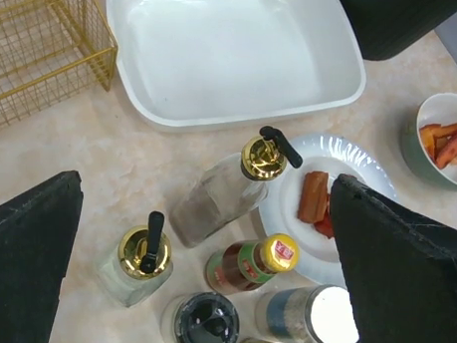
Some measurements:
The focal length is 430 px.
Q1. would 9 centimetres of forward travel leave the gripper short of the black-lidded jar near (201, 326)
Write 1 for yes and 0 for no.
A1. 0

